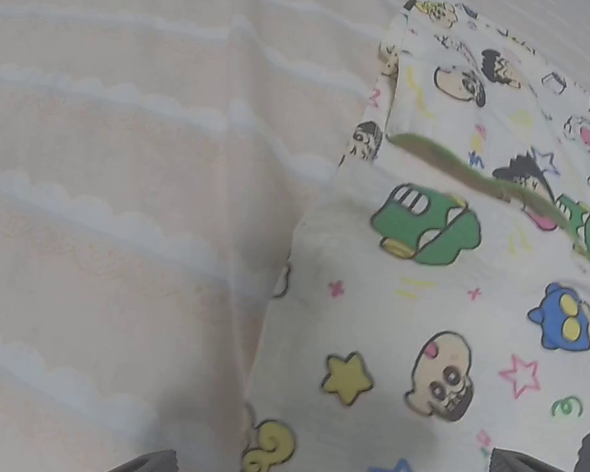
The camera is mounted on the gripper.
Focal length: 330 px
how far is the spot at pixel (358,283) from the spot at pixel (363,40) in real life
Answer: 7.6 inches.
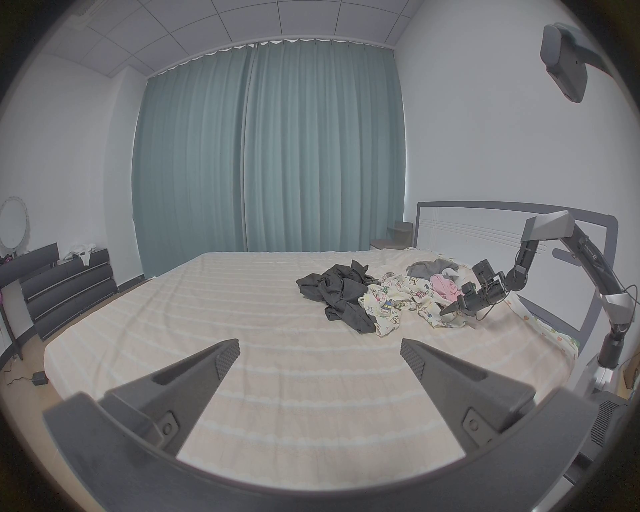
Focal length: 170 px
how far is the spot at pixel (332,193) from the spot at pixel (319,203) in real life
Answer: 6.3 inches.
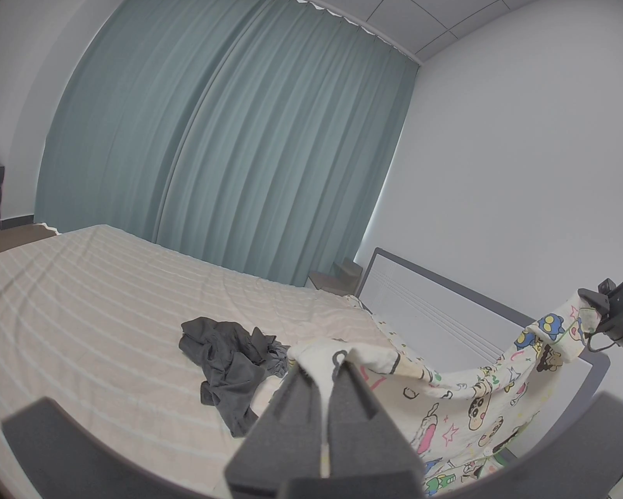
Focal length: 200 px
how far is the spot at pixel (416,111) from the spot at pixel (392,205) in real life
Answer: 37.9 inches.
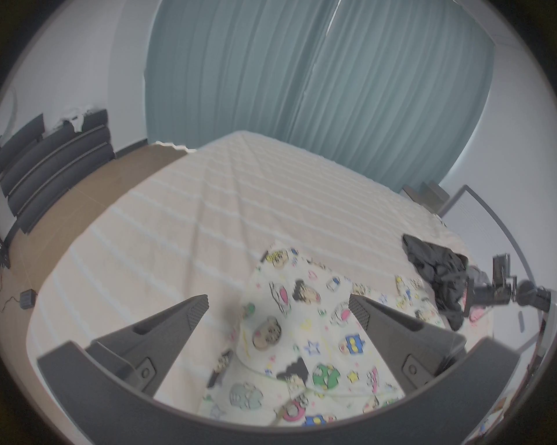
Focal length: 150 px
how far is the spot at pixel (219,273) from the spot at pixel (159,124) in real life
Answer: 76.7 inches.
